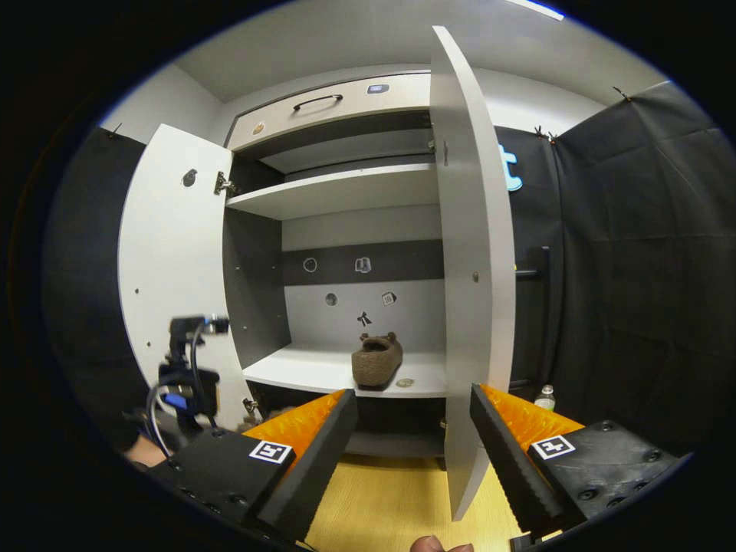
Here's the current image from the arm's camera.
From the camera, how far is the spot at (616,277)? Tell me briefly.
0.559 m.

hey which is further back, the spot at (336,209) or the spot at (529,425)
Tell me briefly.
The spot at (336,209) is farther.

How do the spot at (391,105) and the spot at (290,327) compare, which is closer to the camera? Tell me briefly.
It looks like the spot at (391,105) is nearer.

